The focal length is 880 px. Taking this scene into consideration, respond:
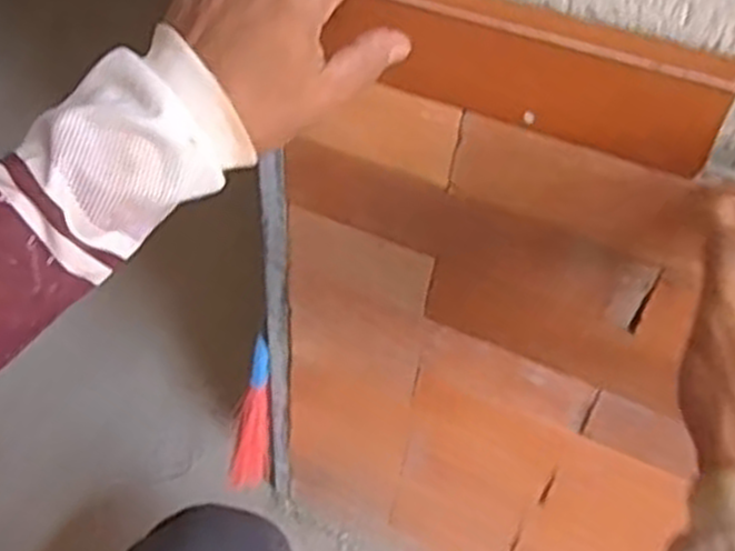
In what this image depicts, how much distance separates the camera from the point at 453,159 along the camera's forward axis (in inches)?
20.59

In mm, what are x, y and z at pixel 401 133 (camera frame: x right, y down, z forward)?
(16, -80, 525)

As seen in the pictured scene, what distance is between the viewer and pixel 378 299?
2.120 feet

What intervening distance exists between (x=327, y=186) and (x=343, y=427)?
325 millimetres

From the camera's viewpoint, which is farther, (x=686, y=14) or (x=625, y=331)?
(x=625, y=331)

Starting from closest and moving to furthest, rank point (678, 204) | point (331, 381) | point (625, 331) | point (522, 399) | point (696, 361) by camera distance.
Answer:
1. point (696, 361)
2. point (678, 204)
3. point (625, 331)
4. point (522, 399)
5. point (331, 381)

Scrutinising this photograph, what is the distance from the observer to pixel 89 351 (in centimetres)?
104.4

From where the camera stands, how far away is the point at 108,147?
0.371 meters

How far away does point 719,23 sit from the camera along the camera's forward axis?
0.436m

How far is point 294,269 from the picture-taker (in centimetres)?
66.9

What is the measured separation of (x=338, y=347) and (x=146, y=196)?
35.2cm

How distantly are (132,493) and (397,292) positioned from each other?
1.782ft

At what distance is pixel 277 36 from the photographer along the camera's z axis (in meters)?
0.376

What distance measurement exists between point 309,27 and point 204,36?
0.046m

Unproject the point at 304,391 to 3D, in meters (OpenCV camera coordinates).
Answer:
(-0.061, 0.108, 0.804)

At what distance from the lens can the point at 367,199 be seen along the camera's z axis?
1.924ft

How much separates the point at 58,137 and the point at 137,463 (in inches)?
28.91

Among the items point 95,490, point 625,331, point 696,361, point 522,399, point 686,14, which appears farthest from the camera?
point 95,490

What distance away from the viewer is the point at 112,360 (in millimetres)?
1048

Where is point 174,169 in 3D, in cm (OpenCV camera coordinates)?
(-8.5, -4.6, 37.7)

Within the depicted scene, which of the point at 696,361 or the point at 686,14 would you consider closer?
the point at 696,361

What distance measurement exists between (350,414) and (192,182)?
1.512 feet
